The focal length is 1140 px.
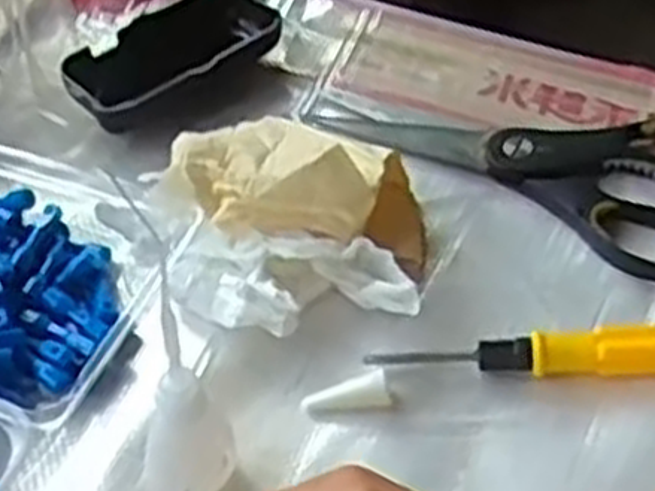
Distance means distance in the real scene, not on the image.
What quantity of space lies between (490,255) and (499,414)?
0.09 m

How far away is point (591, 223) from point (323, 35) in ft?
0.63

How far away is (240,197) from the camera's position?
18.61 inches

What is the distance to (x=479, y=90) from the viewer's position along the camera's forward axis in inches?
22.84

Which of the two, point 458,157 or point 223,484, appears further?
point 458,157

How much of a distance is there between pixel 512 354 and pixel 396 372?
46 mm

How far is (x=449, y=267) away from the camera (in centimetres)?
49.6

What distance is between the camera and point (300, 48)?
1.982 ft

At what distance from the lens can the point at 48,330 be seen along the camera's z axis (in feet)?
1.52

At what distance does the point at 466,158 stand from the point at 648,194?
0.09 m

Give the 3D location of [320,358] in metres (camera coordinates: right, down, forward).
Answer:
(-0.003, 0.046, 0.465)

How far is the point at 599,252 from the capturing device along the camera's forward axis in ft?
1.62

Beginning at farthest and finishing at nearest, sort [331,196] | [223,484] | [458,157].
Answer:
[458,157] > [331,196] > [223,484]

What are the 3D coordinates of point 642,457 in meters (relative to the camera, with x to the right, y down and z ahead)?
(0.118, 0.079, 0.425)

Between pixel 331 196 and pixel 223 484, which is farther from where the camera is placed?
pixel 331 196

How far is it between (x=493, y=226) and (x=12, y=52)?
0.25m

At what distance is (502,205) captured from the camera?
521 millimetres

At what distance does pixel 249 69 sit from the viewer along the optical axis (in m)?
0.60

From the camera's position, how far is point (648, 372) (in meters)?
0.45

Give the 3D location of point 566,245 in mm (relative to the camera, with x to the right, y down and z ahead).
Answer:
(105, 0, 501)

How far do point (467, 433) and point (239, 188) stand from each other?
139 mm

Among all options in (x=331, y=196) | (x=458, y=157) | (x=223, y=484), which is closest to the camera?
(x=223, y=484)
